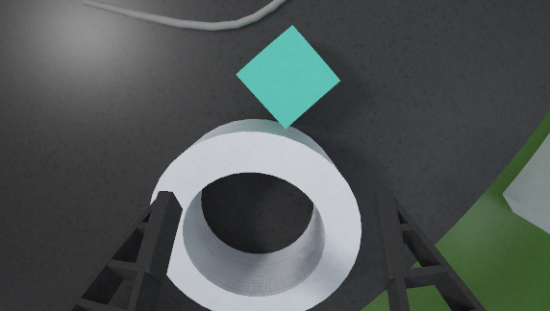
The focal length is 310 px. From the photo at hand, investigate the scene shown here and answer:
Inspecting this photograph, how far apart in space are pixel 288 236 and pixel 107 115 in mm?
150

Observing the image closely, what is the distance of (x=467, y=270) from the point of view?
1.23 meters

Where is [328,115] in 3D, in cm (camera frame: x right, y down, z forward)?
(3.3, -2.5, 18.9)

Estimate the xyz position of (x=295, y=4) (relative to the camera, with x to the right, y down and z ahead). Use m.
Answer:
(0.010, -0.093, 0.173)

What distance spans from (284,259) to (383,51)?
5.97 inches

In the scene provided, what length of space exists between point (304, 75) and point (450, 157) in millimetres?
130

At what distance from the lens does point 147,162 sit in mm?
196

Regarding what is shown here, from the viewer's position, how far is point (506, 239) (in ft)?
3.93

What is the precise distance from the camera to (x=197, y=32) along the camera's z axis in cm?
17.7

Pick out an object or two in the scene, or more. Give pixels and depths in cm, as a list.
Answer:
- block (287,77): 14.8 cm

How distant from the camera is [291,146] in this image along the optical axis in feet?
0.47

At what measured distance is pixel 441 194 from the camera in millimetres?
203

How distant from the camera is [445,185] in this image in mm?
202

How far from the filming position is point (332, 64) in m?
0.18
